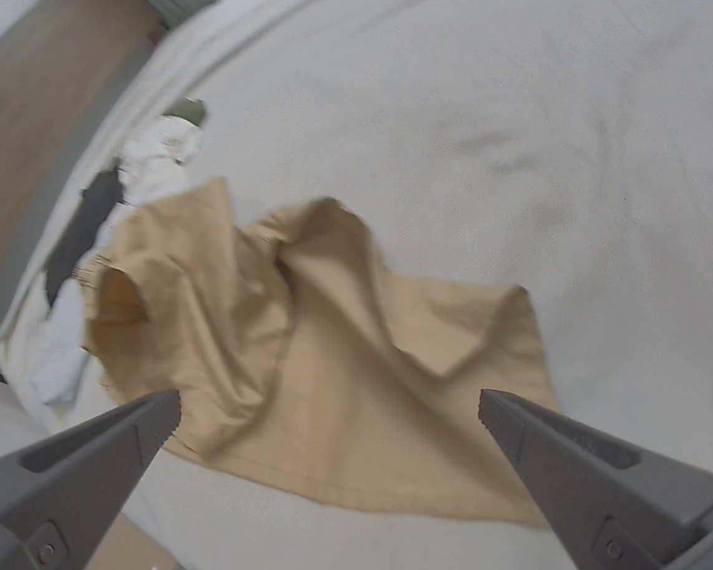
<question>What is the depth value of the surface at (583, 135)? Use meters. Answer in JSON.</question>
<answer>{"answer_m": 0.218}</answer>
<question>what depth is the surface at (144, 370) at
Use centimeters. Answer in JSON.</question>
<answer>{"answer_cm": 28.1}</answer>
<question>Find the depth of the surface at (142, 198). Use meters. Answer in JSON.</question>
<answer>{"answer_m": 0.421}</answer>
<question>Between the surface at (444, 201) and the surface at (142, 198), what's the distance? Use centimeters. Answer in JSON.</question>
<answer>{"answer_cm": 44.0}</answer>
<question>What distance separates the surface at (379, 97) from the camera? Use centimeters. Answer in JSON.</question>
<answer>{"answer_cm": 32.6}</answer>
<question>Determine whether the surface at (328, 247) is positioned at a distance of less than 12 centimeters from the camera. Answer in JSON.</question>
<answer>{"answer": false}</answer>
